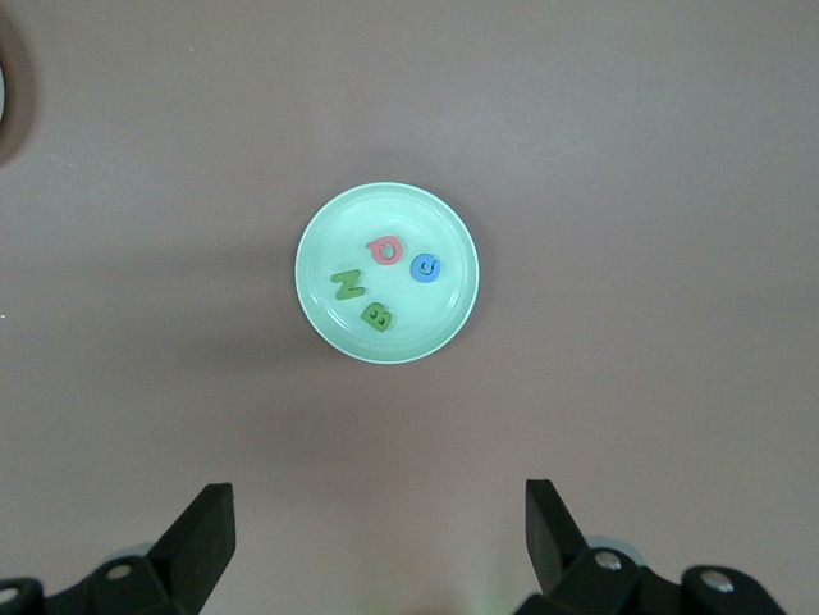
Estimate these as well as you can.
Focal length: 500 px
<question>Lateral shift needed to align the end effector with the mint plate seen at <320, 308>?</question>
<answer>left: 0.088 m</answer>
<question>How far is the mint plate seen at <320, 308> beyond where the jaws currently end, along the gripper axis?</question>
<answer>about 0.398 m</answer>
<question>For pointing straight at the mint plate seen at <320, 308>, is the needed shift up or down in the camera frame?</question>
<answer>up</answer>
